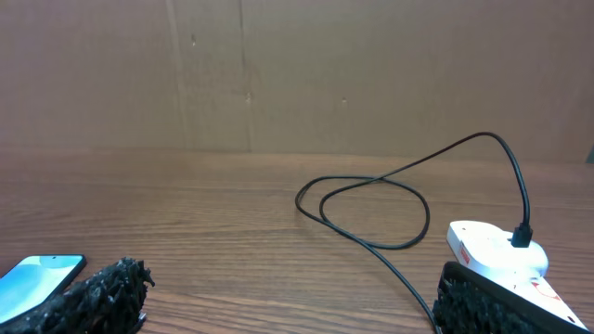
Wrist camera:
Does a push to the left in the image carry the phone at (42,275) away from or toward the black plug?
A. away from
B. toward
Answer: A.
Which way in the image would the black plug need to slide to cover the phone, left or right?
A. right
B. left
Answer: B.
